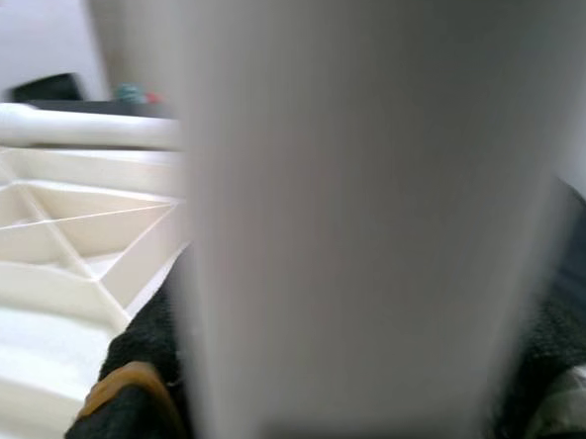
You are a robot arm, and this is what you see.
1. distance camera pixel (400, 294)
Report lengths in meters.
The depth is 0.052 m.
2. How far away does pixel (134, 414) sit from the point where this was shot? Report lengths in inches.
Its depth is about 2.3 in.
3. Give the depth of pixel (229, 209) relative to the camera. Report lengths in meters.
About 0.051 m.
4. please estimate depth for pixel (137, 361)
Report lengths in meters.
Looks like 0.063 m.
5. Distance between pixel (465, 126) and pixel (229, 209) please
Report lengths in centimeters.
It comes to 2.9 cm.
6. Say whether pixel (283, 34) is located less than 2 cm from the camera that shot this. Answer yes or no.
no
